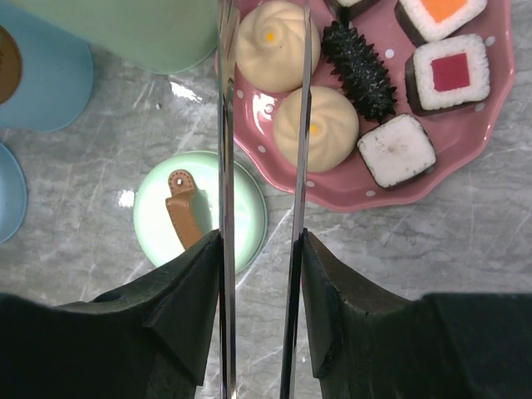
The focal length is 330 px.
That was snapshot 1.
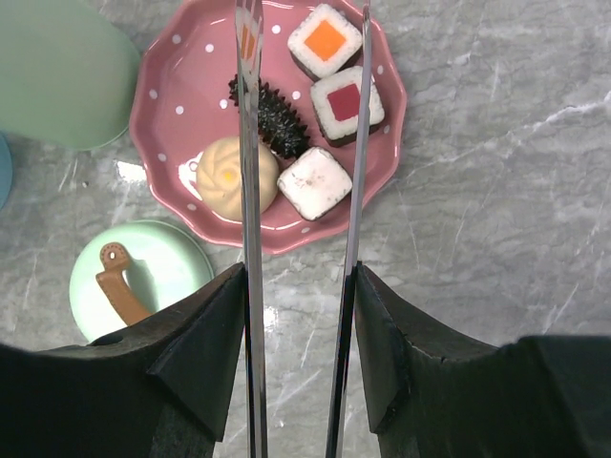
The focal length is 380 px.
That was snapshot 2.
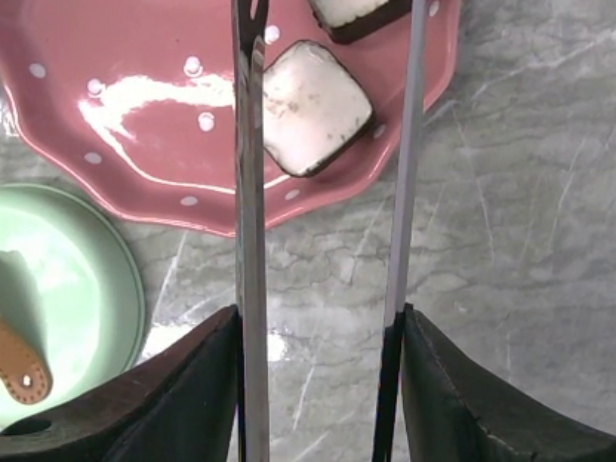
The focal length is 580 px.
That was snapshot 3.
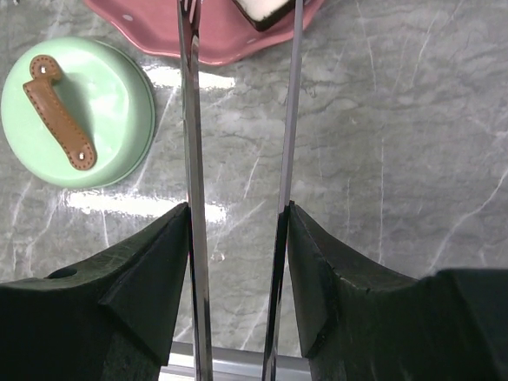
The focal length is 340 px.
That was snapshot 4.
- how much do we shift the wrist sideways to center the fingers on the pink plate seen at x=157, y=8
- left: 2.3 inches
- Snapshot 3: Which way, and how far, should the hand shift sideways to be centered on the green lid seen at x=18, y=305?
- left: 5.1 inches
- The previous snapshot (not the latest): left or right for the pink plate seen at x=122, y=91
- left
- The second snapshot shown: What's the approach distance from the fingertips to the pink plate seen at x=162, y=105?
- 6.6 inches
